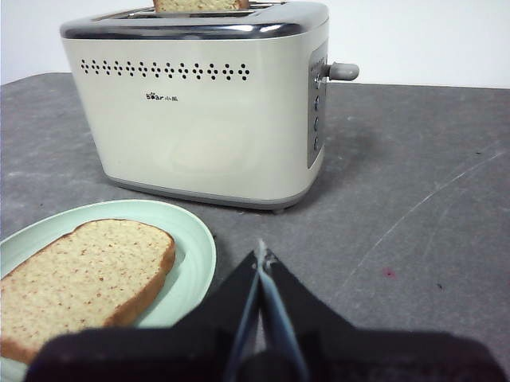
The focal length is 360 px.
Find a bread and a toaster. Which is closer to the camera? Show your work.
Bread: pixel (96, 278), depth ≈ 27.3 cm
Toaster: pixel (204, 103), depth ≈ 31.1 cm
Comparison: 27.3 < 31.1
Closer to the camera: bread
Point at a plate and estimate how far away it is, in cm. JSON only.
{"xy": [188, 280], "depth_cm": 29.3}
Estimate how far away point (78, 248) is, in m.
0.303
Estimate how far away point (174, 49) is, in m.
0.294
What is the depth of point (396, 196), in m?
0.385
